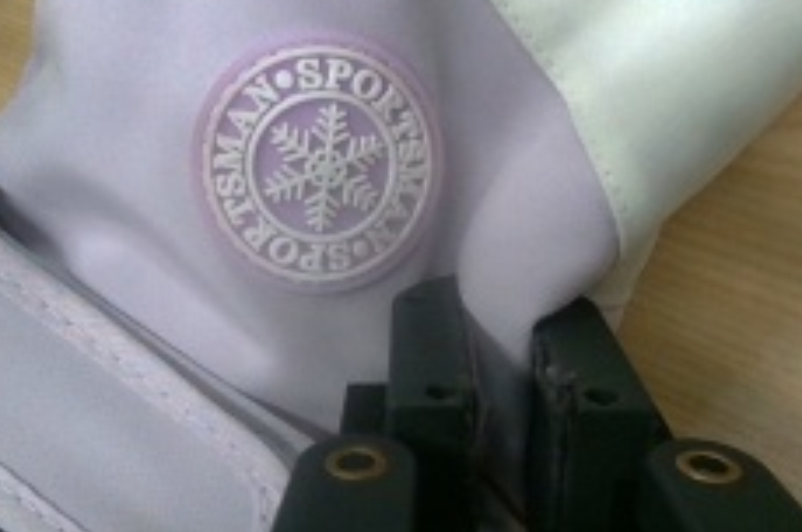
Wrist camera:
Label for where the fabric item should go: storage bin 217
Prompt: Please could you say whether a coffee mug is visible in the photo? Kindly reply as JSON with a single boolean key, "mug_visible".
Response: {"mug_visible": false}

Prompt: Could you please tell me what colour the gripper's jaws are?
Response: Black or very dark

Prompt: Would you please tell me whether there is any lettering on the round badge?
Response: Yes, there is lettering around the edge of the badge.

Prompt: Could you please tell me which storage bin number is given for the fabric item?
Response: The fabric item should go in storage bin 217.

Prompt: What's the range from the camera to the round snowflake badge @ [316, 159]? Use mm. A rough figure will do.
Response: It's roughly 82 mm from the lens.

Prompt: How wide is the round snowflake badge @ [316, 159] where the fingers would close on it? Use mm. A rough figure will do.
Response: Somewhere near 25 mm.

